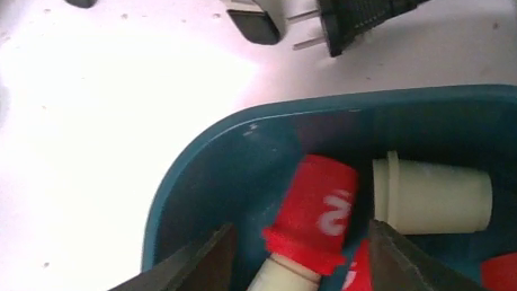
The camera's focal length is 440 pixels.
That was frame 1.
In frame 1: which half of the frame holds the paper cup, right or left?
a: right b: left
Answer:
a
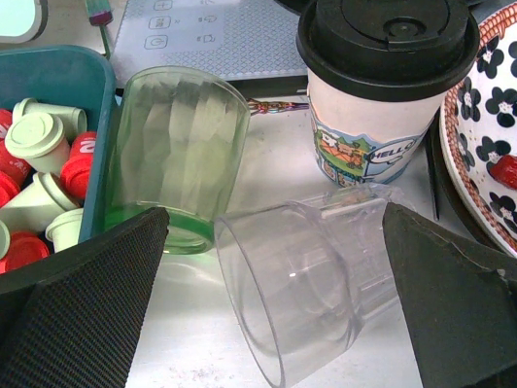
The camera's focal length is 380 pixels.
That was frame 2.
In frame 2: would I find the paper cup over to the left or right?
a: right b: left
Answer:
b
